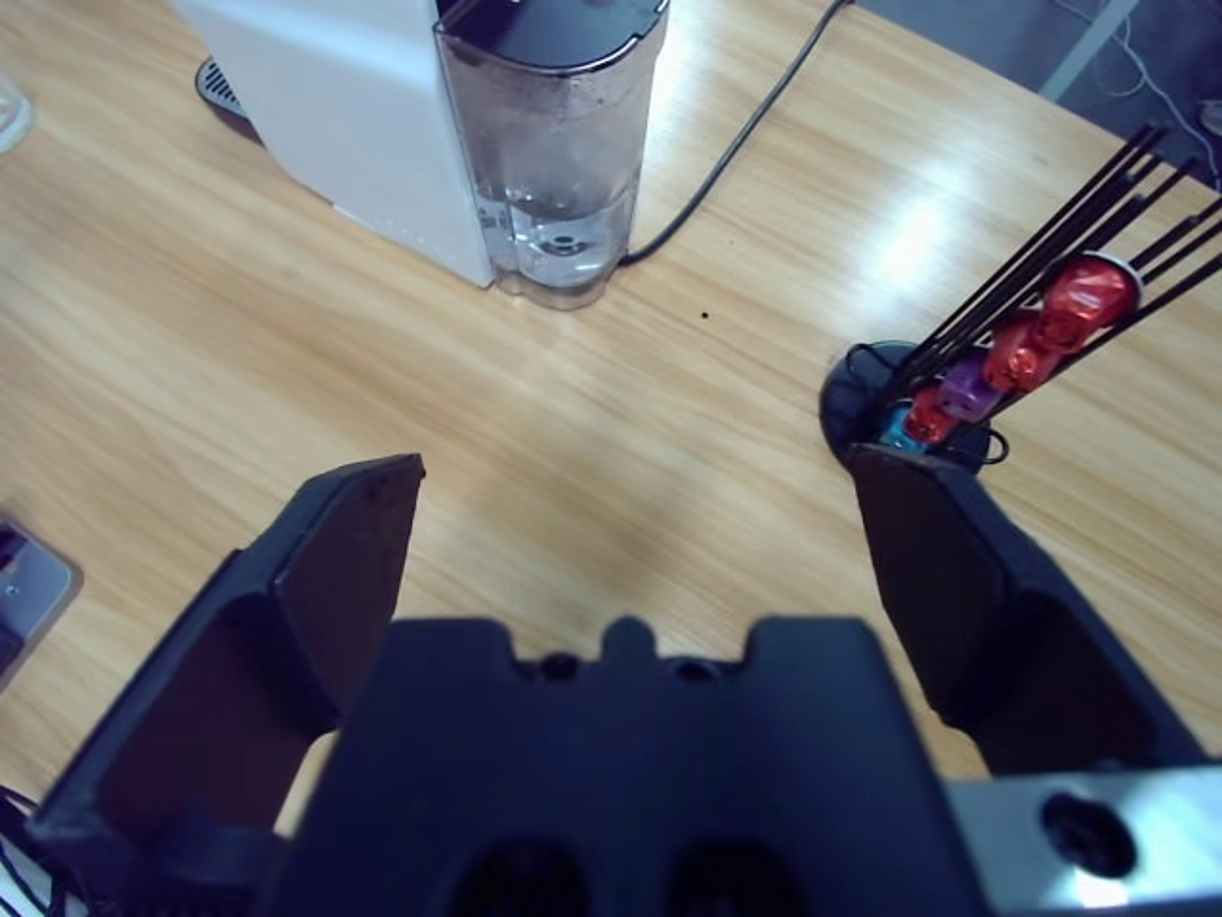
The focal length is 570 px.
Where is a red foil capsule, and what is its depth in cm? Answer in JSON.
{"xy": [1096, 287], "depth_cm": 21.2}
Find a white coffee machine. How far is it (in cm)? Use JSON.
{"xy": [472, 128], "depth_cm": 26.1}
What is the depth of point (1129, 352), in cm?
40.7
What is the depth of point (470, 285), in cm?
38.1
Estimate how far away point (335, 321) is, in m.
0.365
